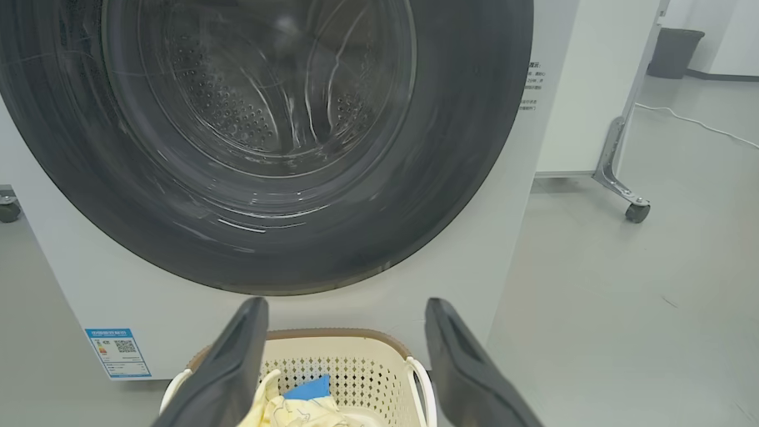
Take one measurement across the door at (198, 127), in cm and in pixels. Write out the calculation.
Actual size ≈ 45.9 cm
Edges: (17, 127), (511, 127)
Size in the image = 511 − 17 = 494 px
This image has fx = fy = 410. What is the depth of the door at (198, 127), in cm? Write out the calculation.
Distance = focal length × actual size ÷ size in the image = 410 × 45.9 ÷ 494 = 38.1 cm
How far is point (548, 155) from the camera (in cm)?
114.3
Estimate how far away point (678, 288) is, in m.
0.840
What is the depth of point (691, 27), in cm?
291.9
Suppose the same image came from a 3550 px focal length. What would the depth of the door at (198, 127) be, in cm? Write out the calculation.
Distance = focal length × actual size ÷ size in the image = 3550 × 45.9 ÷ 494 = 329.8 cm
